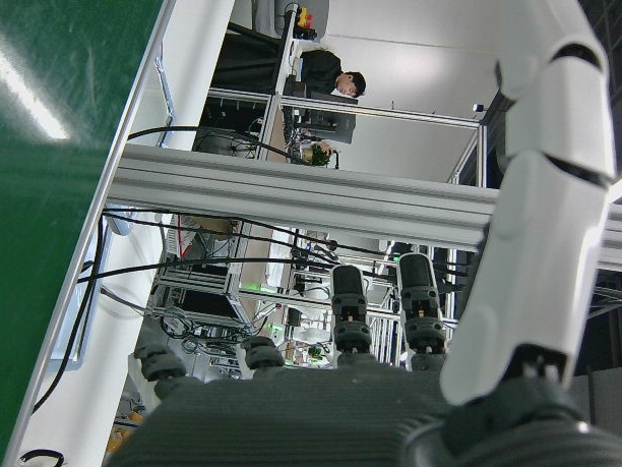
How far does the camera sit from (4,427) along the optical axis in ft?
0.828

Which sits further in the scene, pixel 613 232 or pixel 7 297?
pixel 613 232

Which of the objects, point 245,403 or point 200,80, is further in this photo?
point 200,80

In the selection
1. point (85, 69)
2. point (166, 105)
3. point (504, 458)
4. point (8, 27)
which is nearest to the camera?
point (504, 458)

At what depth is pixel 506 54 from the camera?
0.103 m

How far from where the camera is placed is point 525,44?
98 millimetres

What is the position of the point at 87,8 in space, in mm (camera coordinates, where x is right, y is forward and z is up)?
(-131, 277, 132)

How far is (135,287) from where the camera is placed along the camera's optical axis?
42.29 inches

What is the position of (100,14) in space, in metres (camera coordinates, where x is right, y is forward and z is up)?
(-0.131, 0.292, 0.135)

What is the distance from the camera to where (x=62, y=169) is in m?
0.275

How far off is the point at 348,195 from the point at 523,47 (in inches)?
14.55

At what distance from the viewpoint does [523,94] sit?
95 mm

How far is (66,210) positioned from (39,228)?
0.093 feet

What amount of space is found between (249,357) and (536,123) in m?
0.147

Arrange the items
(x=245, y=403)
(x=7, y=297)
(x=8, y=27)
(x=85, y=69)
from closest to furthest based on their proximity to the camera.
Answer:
(x=245, y=403) → (x=8, y=27) → (x=7, y=297) → (x=85, y=69)

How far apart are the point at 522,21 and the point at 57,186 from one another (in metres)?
0.259

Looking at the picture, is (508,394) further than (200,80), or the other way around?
(200,80)

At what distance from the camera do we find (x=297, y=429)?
0.270 feet

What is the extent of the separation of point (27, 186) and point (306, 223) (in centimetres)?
26.7

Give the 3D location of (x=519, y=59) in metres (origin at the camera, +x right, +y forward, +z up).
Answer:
(0.043, 0.098, 0.036)

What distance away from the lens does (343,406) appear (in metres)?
0.092

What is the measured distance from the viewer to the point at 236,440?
0.080 m

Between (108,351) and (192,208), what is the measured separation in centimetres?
64.5
